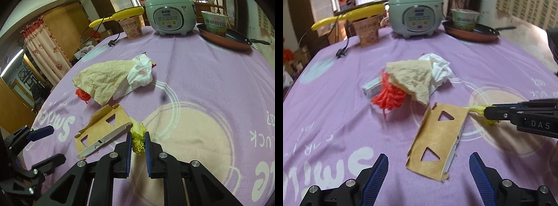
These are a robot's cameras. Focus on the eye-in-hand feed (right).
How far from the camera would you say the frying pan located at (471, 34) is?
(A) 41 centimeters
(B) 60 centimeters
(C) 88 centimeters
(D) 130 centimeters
(A) 41 centimeters
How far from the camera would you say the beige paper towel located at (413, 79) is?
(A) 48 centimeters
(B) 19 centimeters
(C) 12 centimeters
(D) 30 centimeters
(B) 19 centimeters
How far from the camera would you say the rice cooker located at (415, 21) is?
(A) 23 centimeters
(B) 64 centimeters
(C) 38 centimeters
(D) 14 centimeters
(C) 38 centimeters
